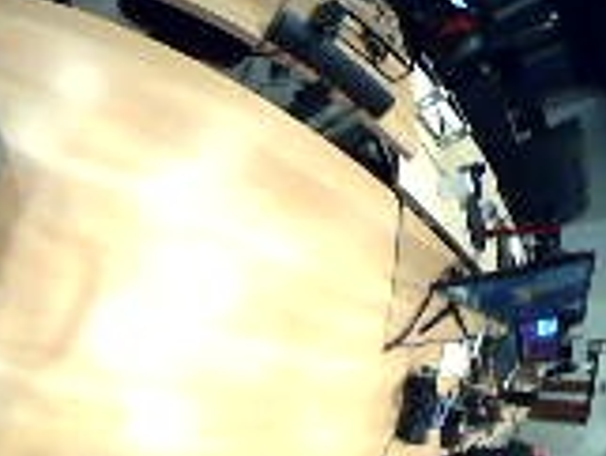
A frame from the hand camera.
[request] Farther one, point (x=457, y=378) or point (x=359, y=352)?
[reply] I think point (x=457, y=378).
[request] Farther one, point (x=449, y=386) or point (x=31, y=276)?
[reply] I think point (x=449, y=386).
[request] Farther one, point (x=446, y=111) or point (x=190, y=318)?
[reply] I think point (x=446, y=111).
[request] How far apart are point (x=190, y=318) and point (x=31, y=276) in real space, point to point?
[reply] That's roughly 215 mm.
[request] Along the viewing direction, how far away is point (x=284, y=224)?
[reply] Roughly 485 mm from the viewpoint.
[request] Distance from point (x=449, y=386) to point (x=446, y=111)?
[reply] I get 1194 mm.
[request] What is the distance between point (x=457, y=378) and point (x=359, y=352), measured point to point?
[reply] I'd say 740 mm.
